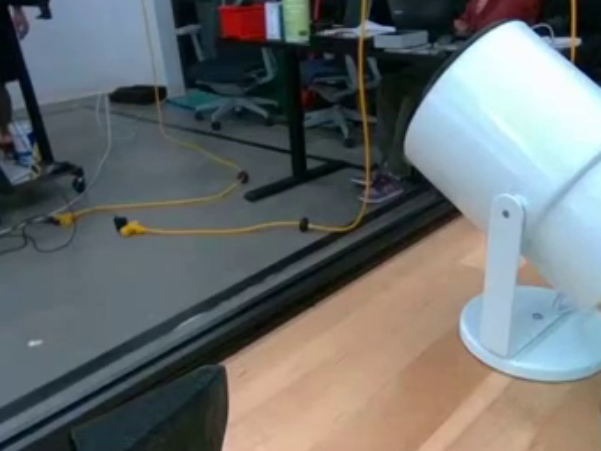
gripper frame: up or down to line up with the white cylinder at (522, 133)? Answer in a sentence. In the gripper's own frame, pointing straight at the white cylinder at (522, 133) requires the gripper to move up.
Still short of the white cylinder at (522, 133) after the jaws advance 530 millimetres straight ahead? no
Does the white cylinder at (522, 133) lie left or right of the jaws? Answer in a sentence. Horizontally, the white cylinder at (522, 133) is offset from the gripper to the right.
